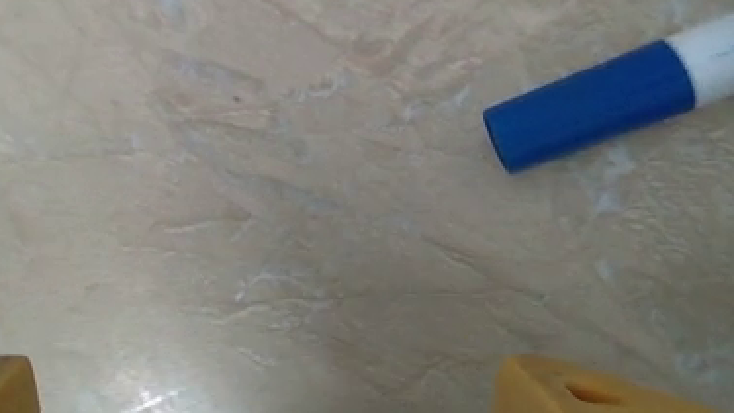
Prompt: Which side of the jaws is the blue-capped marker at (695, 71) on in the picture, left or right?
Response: right

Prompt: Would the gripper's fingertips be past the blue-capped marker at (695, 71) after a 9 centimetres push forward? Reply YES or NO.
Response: YES

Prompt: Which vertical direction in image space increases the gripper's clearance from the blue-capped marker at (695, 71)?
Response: down

